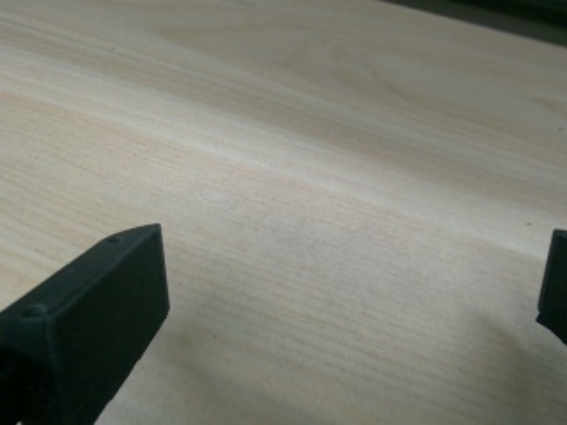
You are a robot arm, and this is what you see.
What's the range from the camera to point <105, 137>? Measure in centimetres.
18.9cm
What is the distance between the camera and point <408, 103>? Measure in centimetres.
19.1cm
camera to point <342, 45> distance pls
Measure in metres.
0.215m
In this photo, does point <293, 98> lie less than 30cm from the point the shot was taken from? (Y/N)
Y
